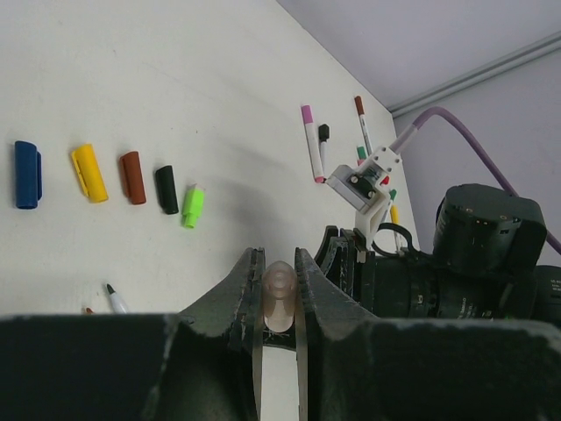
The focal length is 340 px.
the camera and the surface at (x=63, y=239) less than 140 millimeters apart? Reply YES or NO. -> NO
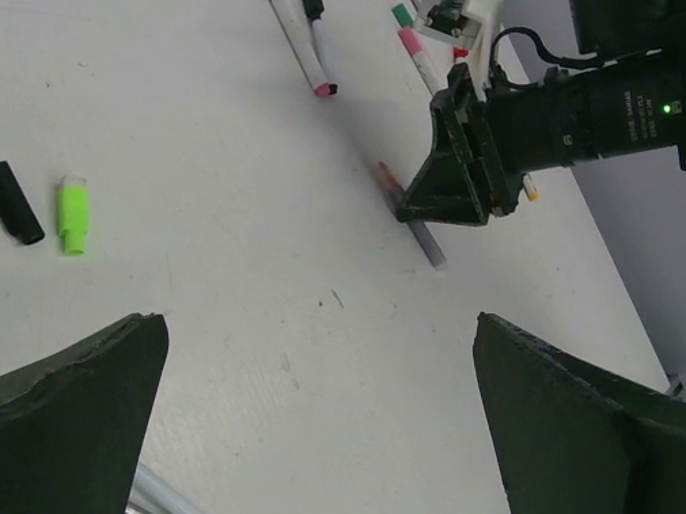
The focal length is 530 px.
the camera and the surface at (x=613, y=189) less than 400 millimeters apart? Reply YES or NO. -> NO
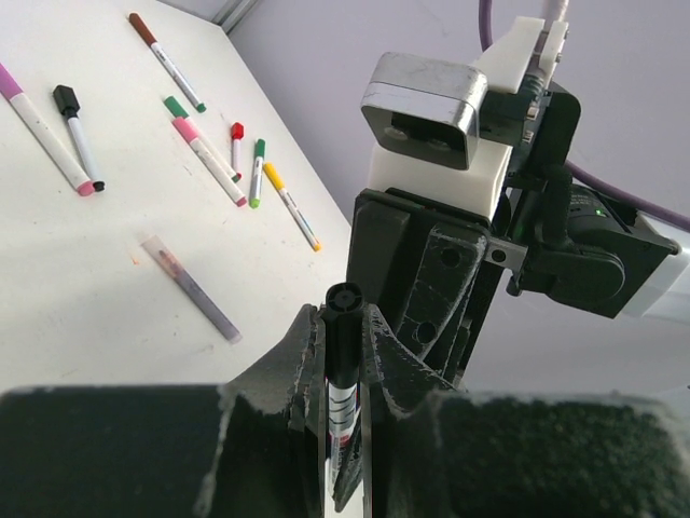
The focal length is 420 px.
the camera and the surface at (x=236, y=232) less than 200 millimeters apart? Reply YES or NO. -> NO
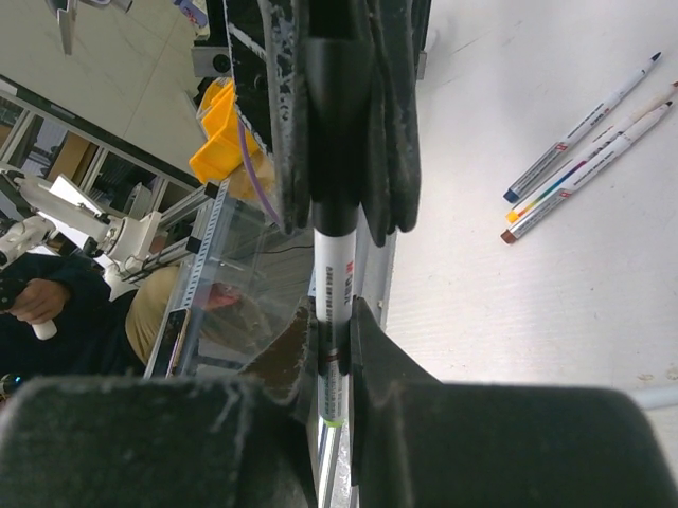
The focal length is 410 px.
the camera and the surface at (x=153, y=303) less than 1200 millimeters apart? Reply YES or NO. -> YES
